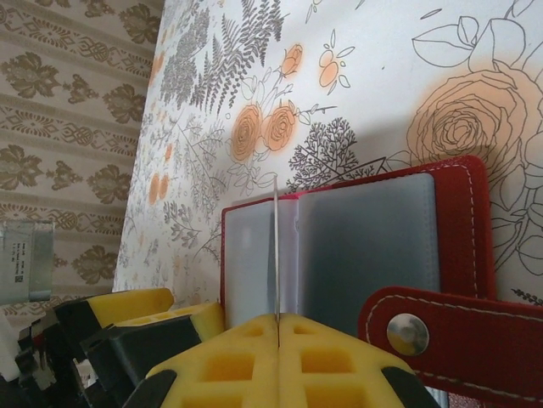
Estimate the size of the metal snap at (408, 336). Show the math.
True span ≈ 1.0 cm
Edges: (408, 314), (408, 355)
Span in the image = 355 - 314 = 41 px
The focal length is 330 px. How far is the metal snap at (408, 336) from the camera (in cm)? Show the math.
Depth = focal length × true span / span in the image = 330 × 1.0 / 41 = 8.0 cm
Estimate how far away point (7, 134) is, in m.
0.486
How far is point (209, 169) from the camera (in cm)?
26.6
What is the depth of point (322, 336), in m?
0.076
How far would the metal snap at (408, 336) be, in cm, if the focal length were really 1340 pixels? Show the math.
Depth = focal length × true span / span in the image = 1340 × 1.0 / 41 = 32.7 cm
